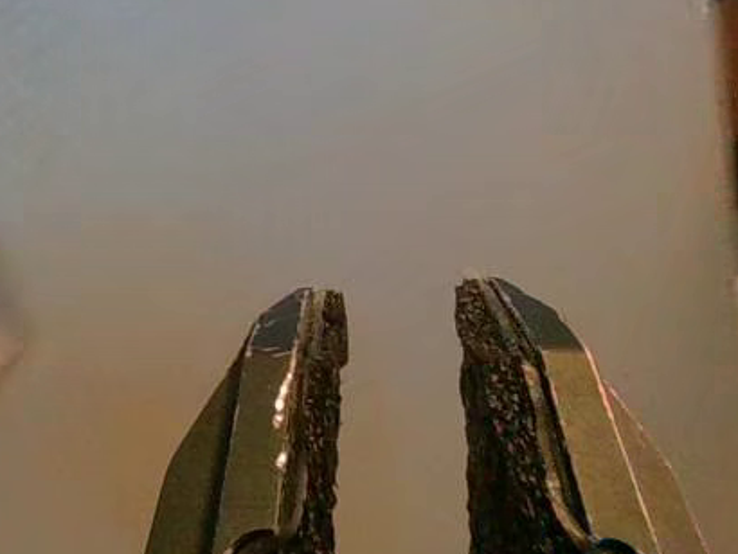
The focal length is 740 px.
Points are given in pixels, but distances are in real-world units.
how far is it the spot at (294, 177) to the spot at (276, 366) Approximately 17.3 cm.
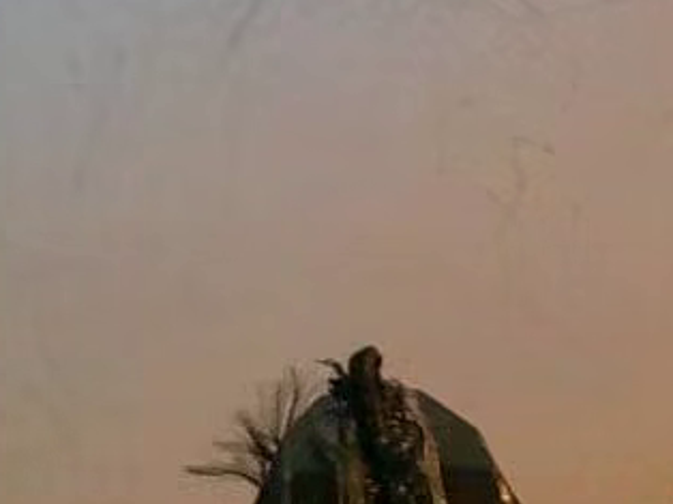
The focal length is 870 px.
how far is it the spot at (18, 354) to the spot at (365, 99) Approximately 13.1 cm.
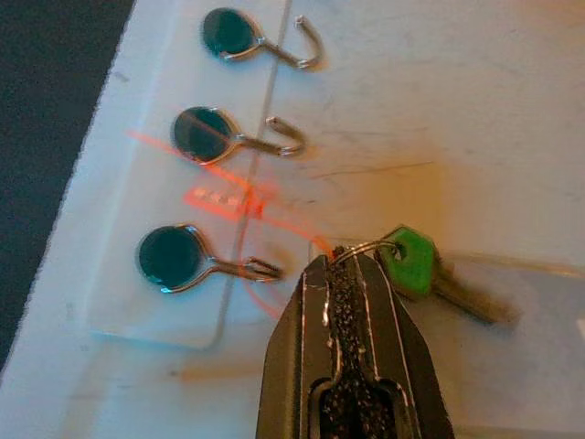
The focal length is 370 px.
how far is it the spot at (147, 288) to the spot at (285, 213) Approximately 4.9 cm.
